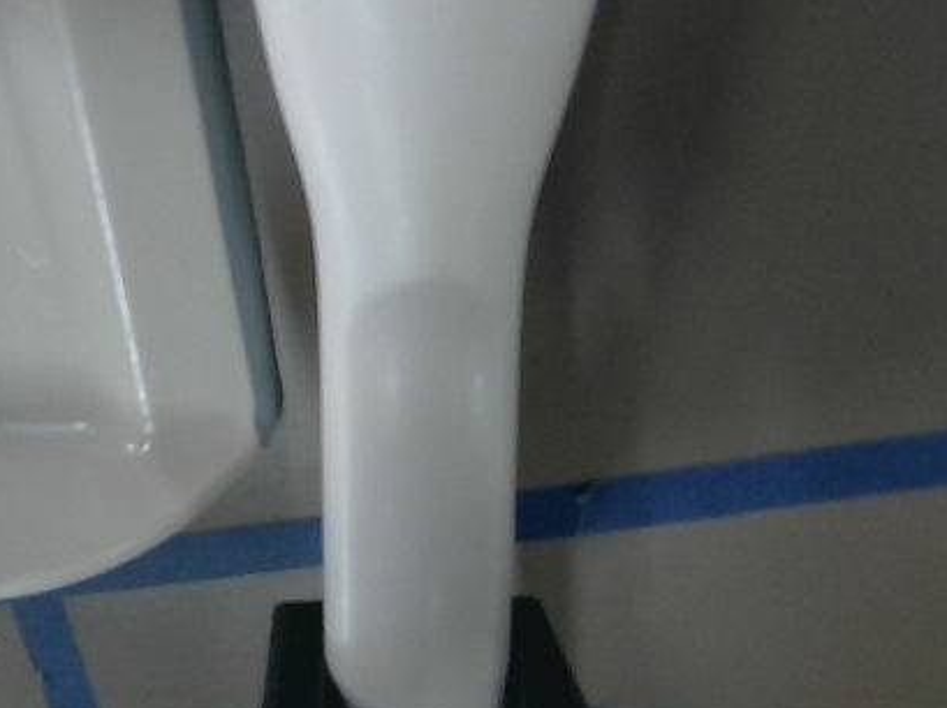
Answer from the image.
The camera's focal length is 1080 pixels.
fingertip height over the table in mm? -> about 26 millimeters
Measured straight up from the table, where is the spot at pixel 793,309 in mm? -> about 0 millimeters
